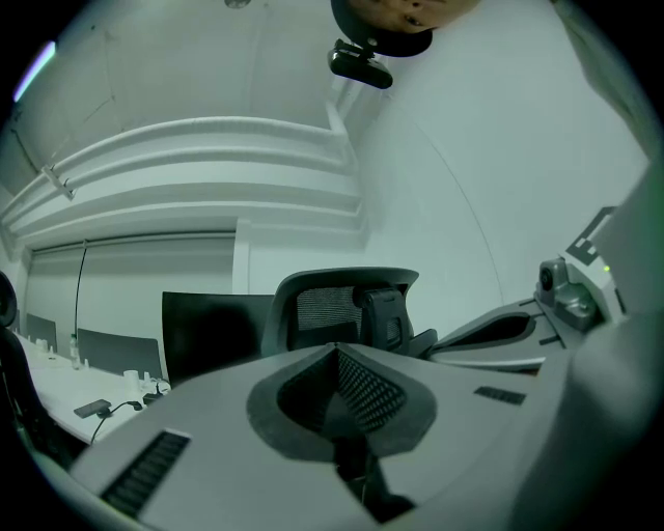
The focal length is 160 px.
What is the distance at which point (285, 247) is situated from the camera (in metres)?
0.979

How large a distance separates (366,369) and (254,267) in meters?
0.933

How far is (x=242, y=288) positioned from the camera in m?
0.802

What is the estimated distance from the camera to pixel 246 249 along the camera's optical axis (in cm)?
86.9

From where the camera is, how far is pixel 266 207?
0.963 metres

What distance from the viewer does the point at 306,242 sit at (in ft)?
3.429

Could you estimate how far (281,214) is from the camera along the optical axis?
3.308 ft

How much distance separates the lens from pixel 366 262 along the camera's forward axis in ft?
4.013

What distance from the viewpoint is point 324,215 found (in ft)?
3.643

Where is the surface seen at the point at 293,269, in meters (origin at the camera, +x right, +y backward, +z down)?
(-0.252, -0.964, 0.023)

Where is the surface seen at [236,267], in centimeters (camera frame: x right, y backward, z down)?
(-56.5, -82.5, 0.9)

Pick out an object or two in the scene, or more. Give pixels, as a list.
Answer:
- mesh backrest (342, 307)
